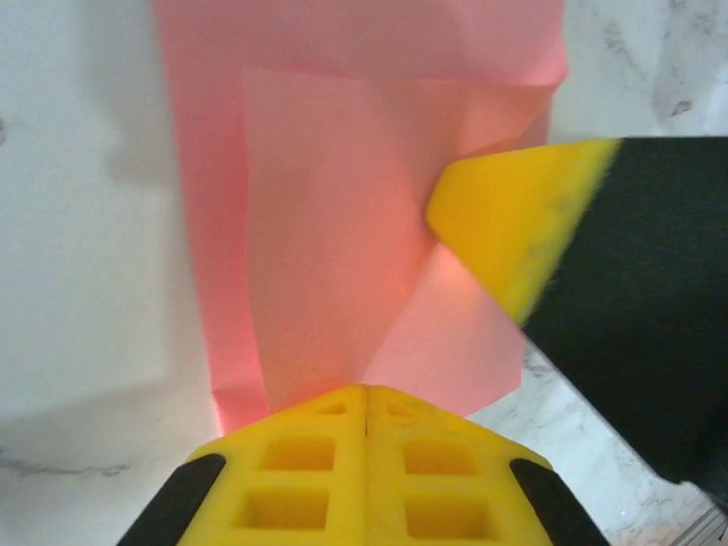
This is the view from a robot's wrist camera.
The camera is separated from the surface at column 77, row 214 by 3 in.
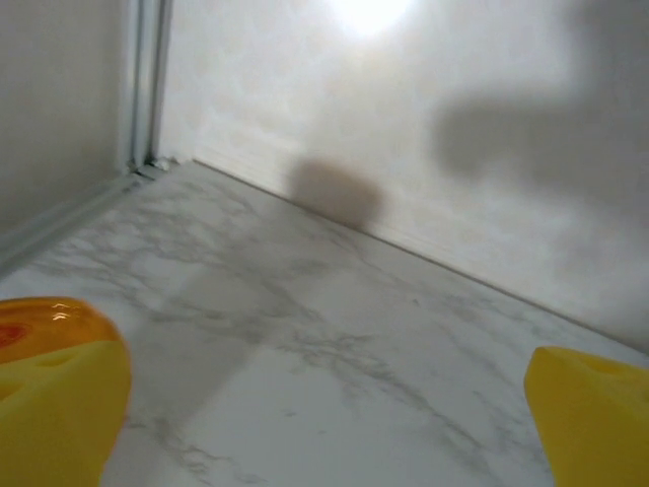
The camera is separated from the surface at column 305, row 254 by 18 in.
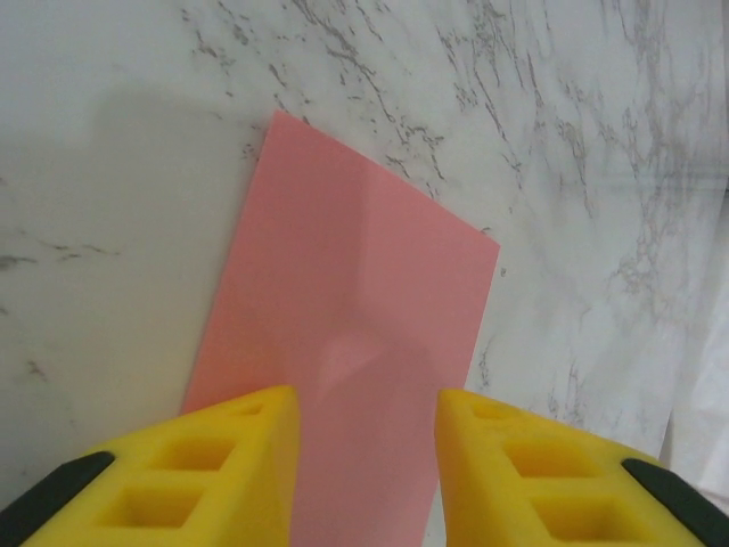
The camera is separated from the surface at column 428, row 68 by 4 in.
